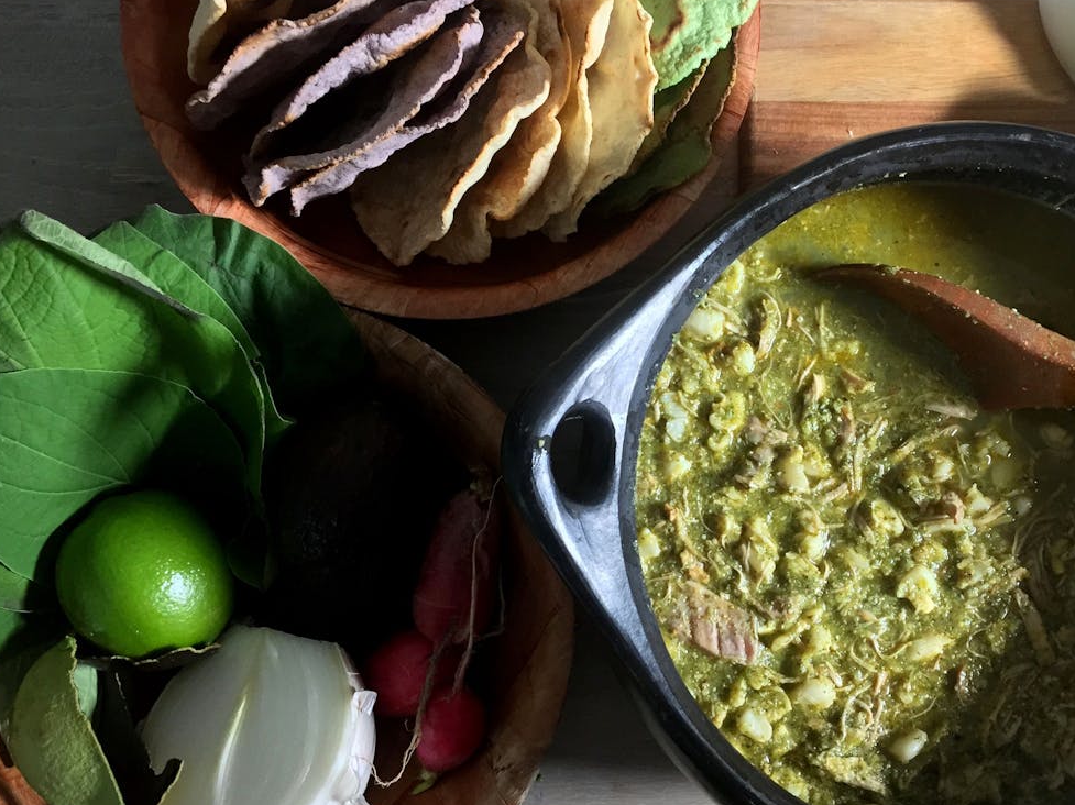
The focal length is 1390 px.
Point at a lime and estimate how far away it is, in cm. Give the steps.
Position in the image: (144, 575)
Edge pixels: (59, 552), (231, 599)
Span in pixels = √((231 − 59)² + (599 − 552)²) = 178 px
Physical span ≈ 5.4 cm
Distance = focal length × physical span / span in pixels = 1390 × 5.4 / 178 = 42.2 cm
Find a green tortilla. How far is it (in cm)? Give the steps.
Position in the image: (677, 142)
Edge pixels: (613, 214), (733, 51)
Span in pixels = √((733 − 613)² + (214 − 51)²) = 202 px
Physical span ≈ 6.8 cm
Distance = focal length × physical span / span in pixels = 1390 × 6.8 / 202 = 46.8 cm
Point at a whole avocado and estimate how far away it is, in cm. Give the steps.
Position in the image: (353, 519)
Edge pixels: (321, 638), (382, 398)
Span in pixels = √((382 − 321)² + (638 − 398)²) = 248 px
Physical span ≈ 7.9 cm
Distance = focal length × physical span / span in pixels = 1390 × 7.9 / 248 = 44.3 cm
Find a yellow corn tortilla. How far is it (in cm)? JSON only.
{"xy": [525, 142], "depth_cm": 44.3}
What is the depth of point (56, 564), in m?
0.434
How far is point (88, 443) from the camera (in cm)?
42.9
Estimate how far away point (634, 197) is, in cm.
46.7
